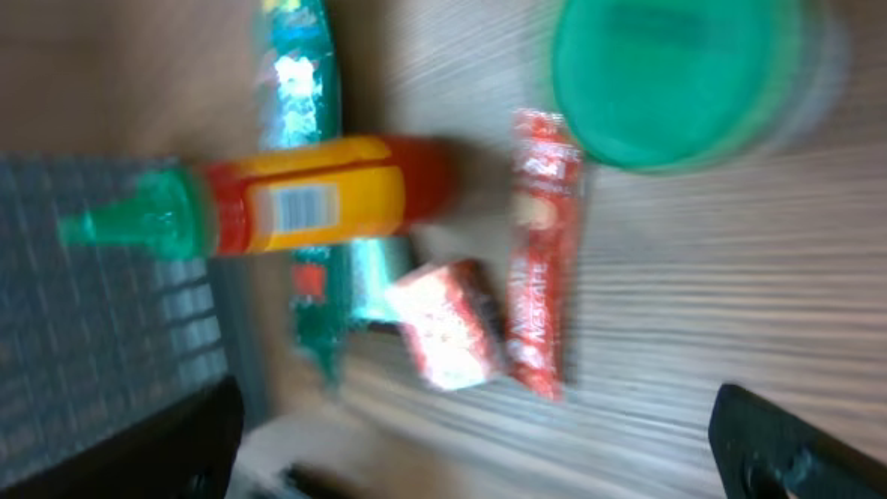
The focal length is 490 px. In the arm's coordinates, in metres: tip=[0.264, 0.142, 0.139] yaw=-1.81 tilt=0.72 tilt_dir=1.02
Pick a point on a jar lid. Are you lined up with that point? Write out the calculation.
Jar lid: pixel (678, 56)
Where the gripper would land if it went straight down: (706, 247)
Gap right in the image ≈ 0.010 m, after correcting for the viewing angle (in raw pixels, the point is left of the landing spot)
Gap up in the image ≈ 0.070 m
Image right, in the arm's axes = (cos(yaw), sin(yaw)) = (cos(-1.81), sin(-1.81)) = (-0.237, -0.972)
Image up, in the arm's axes = (-sin(yaw), cos(yaw)) = (0.972, -0.237)
Move = gap right * image right + gap up * image up = 0.010 * (-0.237, -0.972) + 0.070 * (0.972, -0.237) = (0.066, -0.026) m
New position = tip + move = (0.264, 0.142) + (0.066, -0.026) = (0.330, 0.116) m
Length of the move = sqrt(0.066^2 + (-0.026)^2) = 0.071 m
Lined up (within 0.02 m)? 0.071 >= 0.02, so no
